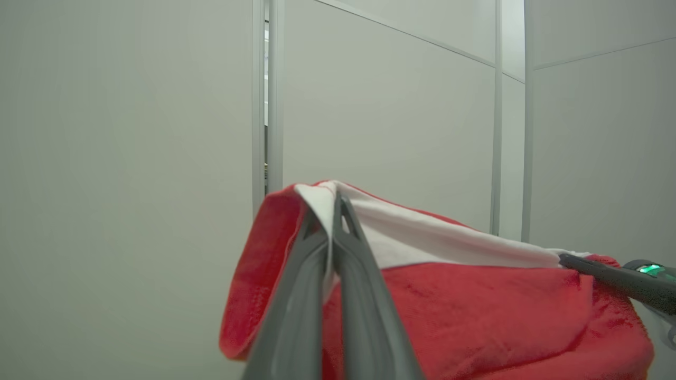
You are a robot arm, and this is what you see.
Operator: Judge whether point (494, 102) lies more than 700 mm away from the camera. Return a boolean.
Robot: True
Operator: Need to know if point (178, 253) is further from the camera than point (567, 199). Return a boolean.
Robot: False
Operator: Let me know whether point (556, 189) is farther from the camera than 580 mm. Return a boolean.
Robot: True
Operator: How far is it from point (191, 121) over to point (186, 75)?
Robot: 91 mm
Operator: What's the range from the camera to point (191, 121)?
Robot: 529 mm
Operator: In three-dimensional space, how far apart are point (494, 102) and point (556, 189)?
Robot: 383 mm
